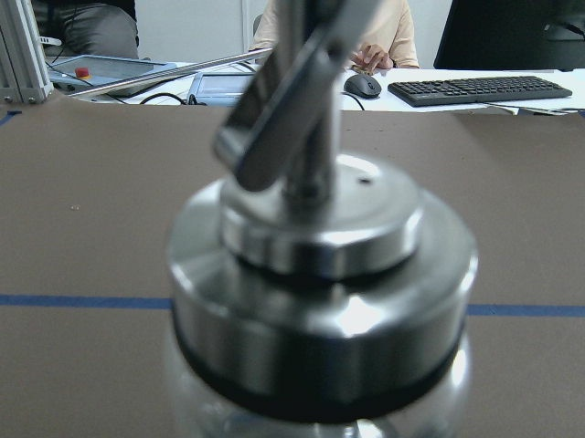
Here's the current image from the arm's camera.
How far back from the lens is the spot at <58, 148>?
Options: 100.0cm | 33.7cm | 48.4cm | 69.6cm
48.4cm

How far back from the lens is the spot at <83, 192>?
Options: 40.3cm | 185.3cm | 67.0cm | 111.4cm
40.3cm

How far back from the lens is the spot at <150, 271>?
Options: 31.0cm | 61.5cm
31.0cm

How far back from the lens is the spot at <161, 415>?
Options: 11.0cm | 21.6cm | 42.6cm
21.6cm

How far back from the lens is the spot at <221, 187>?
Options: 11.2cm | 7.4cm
7.4cm

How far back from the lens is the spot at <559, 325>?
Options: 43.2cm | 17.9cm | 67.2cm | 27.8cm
27.8cm

